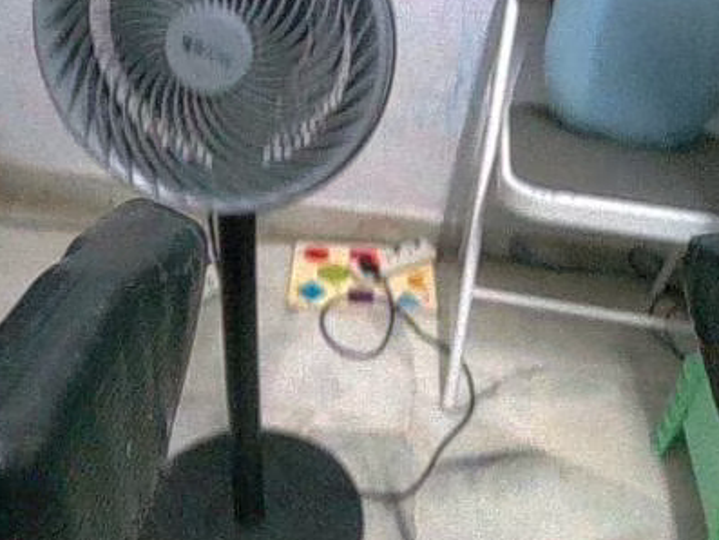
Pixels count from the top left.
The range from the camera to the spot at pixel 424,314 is 129 centimetres.
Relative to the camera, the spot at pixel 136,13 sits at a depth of 51 centimetres.
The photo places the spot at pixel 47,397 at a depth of 6 centimetres.
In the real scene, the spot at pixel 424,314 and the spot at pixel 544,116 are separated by 40 centimetres, point to point.
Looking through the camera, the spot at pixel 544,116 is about 111 centimetres away.
